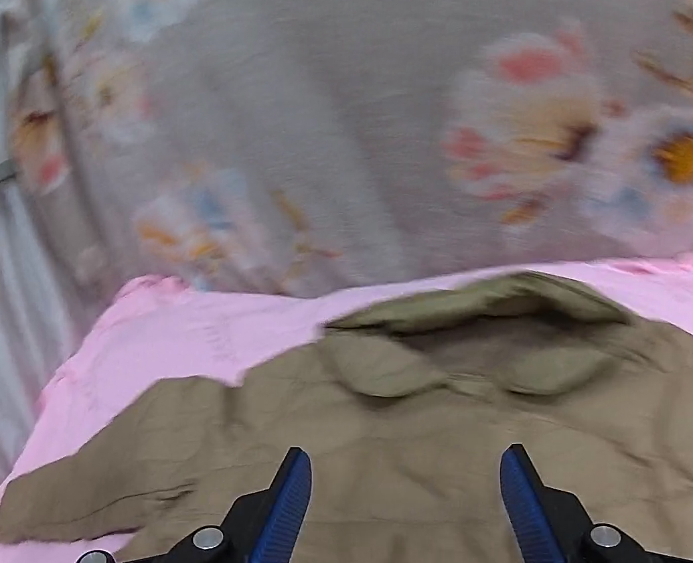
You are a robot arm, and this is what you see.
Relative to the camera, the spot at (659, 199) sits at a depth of 0.351 metres.
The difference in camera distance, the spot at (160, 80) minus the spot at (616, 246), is 0.080 metres.
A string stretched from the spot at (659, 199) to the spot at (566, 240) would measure 0.122 metres.
